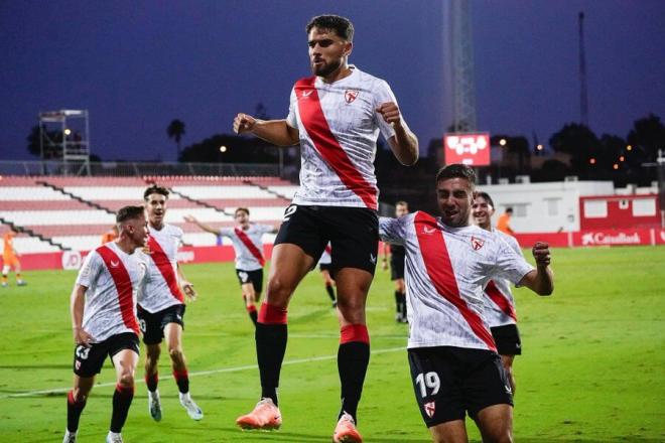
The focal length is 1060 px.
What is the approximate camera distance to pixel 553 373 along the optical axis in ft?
46.2

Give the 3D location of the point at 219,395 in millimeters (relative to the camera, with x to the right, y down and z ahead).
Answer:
(-1391, 2132, 13062)

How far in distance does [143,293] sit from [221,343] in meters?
7.00

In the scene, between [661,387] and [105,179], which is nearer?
[661,387]

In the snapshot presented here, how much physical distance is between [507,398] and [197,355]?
11.2 m

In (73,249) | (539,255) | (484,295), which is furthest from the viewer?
(73,249)

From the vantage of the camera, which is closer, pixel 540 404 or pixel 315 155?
pixel 315 155

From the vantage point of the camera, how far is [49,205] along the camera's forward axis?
188ft

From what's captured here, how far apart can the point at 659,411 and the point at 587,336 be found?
23.8ft

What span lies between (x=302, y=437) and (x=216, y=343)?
356 inches

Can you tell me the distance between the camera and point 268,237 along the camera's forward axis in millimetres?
58312

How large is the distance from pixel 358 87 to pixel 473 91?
53448 millimetres

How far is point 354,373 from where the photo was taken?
21.9 ft

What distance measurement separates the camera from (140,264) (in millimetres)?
10086

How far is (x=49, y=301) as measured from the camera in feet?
96.7

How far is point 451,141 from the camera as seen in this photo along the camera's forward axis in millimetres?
56250

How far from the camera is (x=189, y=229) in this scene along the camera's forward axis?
58719 mm

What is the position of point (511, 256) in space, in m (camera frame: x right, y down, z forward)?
(1.18, 0.23, 7.03)

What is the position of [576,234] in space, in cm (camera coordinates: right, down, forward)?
(1410, 73, 6144)

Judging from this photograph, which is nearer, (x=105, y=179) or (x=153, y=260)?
(x=153, y=260)

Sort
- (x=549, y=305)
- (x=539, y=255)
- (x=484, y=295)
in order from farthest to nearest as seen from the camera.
(x=549, y=305) > (x=484, y=295) > (x=539, y=255)

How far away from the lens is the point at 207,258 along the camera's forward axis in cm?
5234

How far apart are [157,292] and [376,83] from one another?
20.0 feet
